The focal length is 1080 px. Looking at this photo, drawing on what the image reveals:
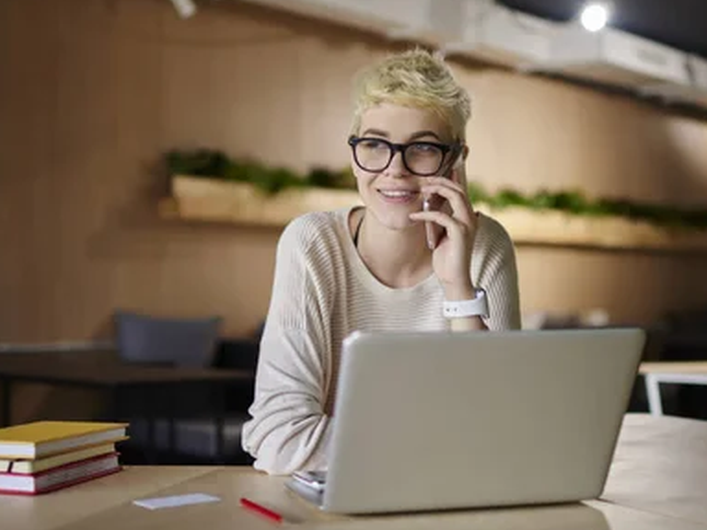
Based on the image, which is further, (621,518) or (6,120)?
(6,120)

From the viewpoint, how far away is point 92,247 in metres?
6.03

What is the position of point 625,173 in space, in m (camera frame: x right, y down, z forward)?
(2.43, -0.81, 9.64)

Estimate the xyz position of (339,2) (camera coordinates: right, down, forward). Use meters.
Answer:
(-0.09, -1.65, 6.78)

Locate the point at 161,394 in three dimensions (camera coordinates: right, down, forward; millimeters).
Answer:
(-912, 615, 5179)

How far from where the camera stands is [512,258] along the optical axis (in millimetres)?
2162

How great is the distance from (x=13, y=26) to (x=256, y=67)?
161cm

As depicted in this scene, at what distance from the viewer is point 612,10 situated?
7.83m

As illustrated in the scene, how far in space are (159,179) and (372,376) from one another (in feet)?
17.0

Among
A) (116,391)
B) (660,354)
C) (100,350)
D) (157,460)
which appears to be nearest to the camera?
(116,391)

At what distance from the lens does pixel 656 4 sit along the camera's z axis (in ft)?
26.3

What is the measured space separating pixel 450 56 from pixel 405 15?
932 millimetres

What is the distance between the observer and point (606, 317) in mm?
8688

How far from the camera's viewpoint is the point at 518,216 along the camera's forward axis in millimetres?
8128

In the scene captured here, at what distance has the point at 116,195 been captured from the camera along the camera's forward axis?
6.13 m

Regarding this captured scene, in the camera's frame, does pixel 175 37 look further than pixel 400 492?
Yes

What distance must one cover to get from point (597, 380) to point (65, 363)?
3839mm

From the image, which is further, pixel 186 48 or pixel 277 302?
pixel 186 48

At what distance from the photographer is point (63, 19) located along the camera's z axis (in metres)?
5.90

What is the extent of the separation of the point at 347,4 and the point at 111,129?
175 cm

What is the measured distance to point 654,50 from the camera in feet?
29.2

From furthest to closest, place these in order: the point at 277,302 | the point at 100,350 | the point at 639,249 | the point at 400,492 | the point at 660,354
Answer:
1. the point at 639,249
2. the point at 660,354
3. the point at 100,350
4. the point at 277,302
5. the point at 400,492

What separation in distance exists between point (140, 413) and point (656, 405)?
2492 millimetres
